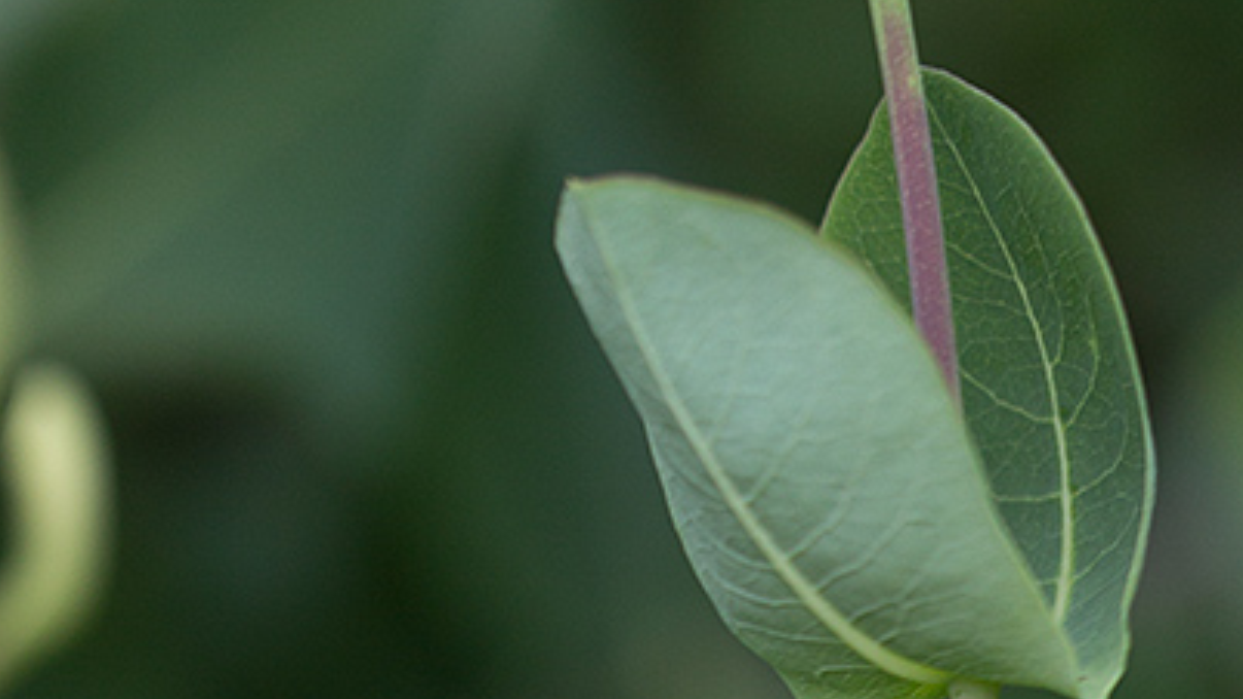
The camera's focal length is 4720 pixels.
**Question:** Please compute the straight-line distance between the green stem at pixel column 898, row 134 and the oval green leaf at pixel column 1031, row 357.
**Answer:** 2.5cm

**Question:** Using depth, how far is the point at column 888, row 629 from the point at column 749, row 437?
**Answer:** 1.7cm

**Question:** Depth estimate for the oval green leaf at pixel column 1031, row 357, please.
**Answer:** 30.7cm

